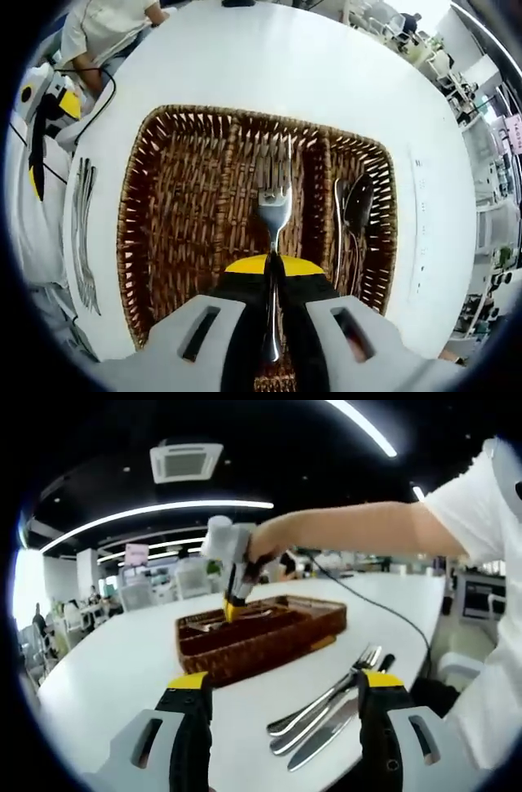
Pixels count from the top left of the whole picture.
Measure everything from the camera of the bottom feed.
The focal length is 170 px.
What's the camera depth reading for point [265, 532]?
271 mm
Find the real distance, not the image one, between point [187, 475] and point [226, 548].
2592 mm
Quick check: how far is point [265, 532] from point [341, 674]?
249 mm
Please determine how far apart point [296, 748] and point [185, 679] are.
111 mm
So how far away from us is point [341, 674] in this picture?
213 mm
Which is the more distant of point [244, 493] and point [187, 475]?
point [244, 493]
What's the distance from my viewpoint to point [296, 748]?
110 mm
